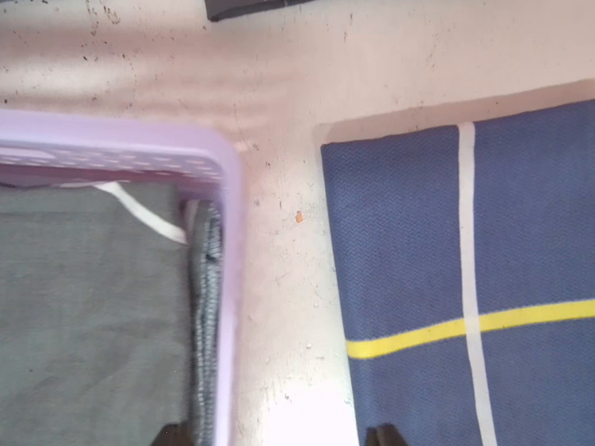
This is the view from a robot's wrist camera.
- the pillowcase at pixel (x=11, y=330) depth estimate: 19.3 centimetres.
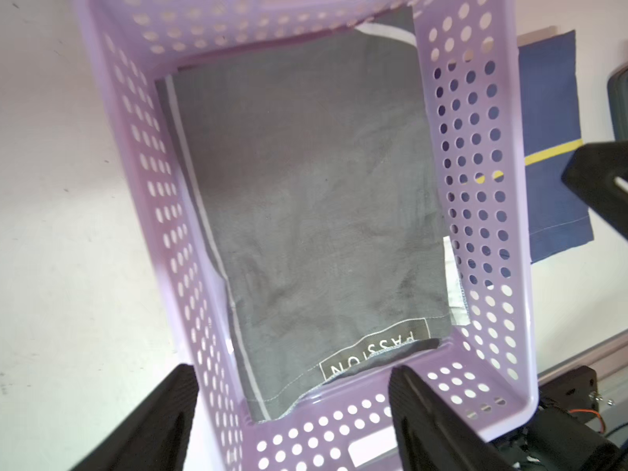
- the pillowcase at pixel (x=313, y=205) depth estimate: 20.9 centimetres.
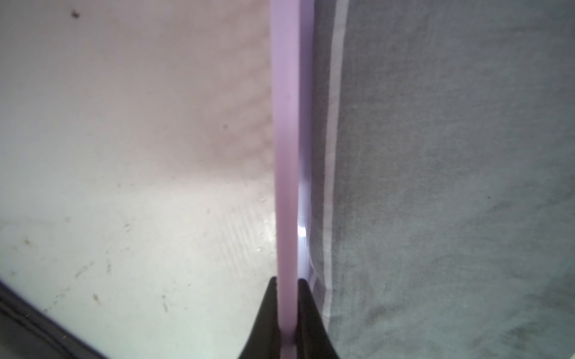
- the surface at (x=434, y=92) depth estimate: 9.6 centimetres.
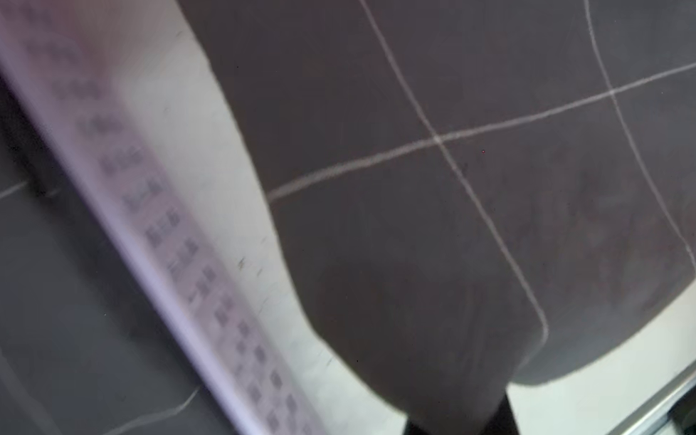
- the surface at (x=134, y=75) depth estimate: 23.8 centimetres.
